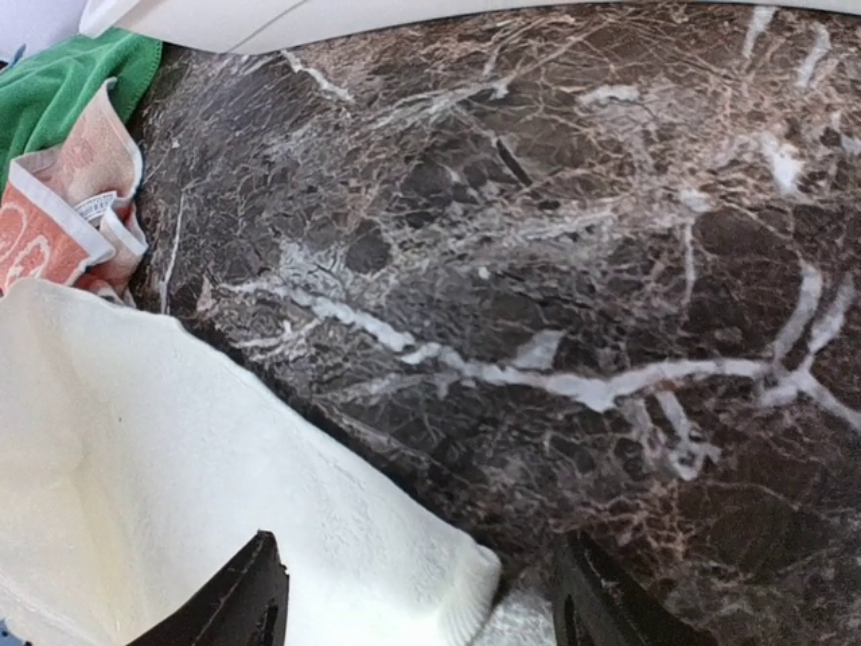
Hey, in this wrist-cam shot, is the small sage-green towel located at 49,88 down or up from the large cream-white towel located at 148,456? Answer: up
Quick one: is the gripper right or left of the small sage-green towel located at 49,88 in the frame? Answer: right
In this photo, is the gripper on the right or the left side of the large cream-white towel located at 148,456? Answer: right
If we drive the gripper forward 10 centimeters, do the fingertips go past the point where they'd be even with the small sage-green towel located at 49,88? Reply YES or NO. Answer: NO
